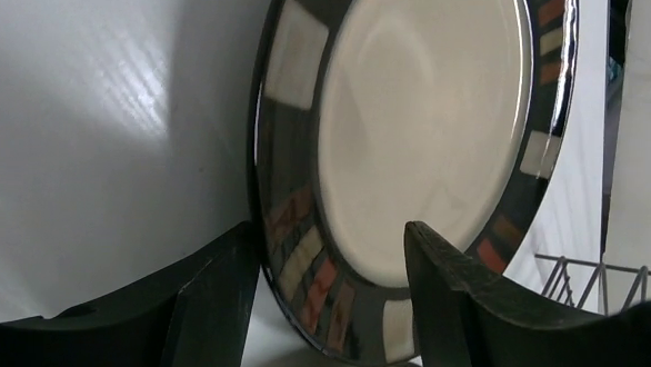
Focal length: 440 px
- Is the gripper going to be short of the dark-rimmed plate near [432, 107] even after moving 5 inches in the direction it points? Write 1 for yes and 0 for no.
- 0
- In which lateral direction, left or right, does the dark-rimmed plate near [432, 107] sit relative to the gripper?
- Right.
